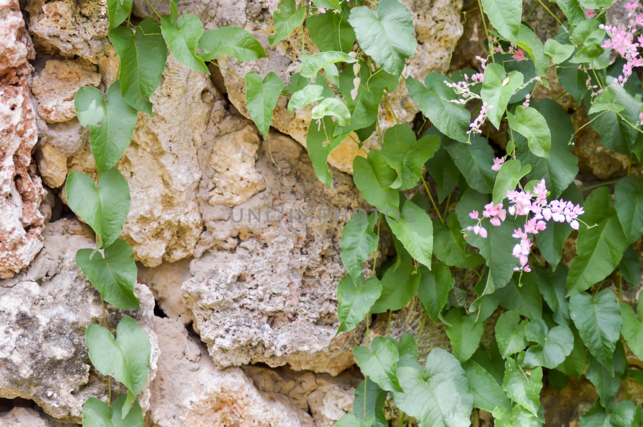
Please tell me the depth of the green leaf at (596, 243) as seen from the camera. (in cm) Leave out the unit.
87
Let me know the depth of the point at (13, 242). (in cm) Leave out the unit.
78
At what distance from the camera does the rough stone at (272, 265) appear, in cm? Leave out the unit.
88
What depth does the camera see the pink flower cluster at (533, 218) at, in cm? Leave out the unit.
79
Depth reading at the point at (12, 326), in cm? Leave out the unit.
78
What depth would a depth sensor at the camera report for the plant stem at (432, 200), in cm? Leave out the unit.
88
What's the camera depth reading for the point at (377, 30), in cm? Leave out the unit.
76
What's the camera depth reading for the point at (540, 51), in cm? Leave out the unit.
80
